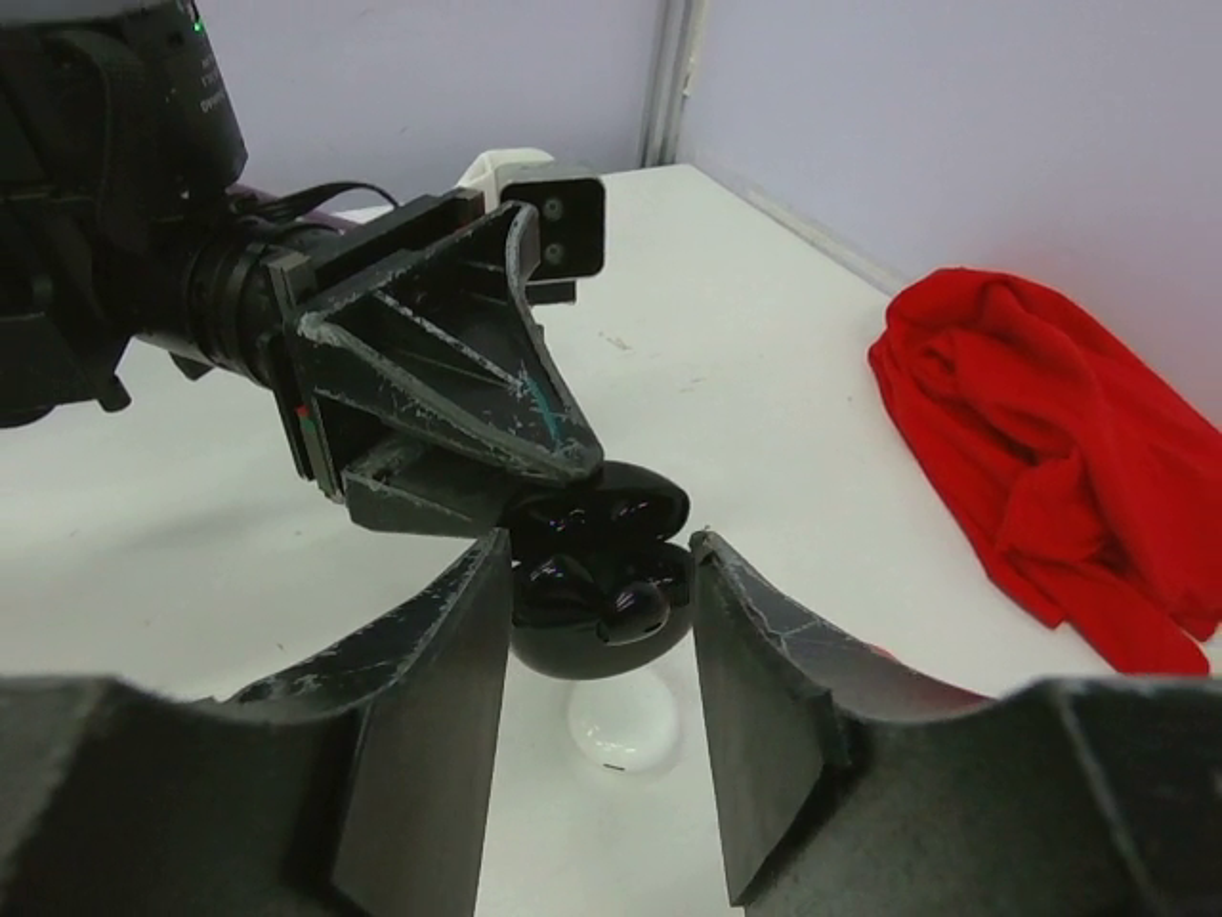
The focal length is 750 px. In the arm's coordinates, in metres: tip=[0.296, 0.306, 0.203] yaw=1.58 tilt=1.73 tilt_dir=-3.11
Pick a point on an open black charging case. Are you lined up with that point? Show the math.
Open black charging case: at (592, 621)
Going straight down, the gripper lands at: (585, 627)
Offset right in the picture ≈ 0.002 m
Offset up in the picture ≈ 0.001 m
Picture right, in the arm's axes = (cos(yaw), sin(yaw)) = (cos(1.58), sin(1.58)) = (-0.009, 1.000)
Picture up, in the arm's axes = (-sin(yaw), cos(yaw)) = (-1.000, -0.009)
Move = offset right × picture right + offset up × picture up = 0.002 × (-0.009, 1.000) + 0.001 × (-1.000, -0.009) = (-0.001, 0.002) m
New position = tip + move = (0.296, 0.306) + (-0.001, 0.002) = (0.295, 0.308) m
Distance to move = √((-0.001)² + 0.002²) = 0.002 m
Lined up (within 0.02 m)? 0.002 < 0.02, so yes
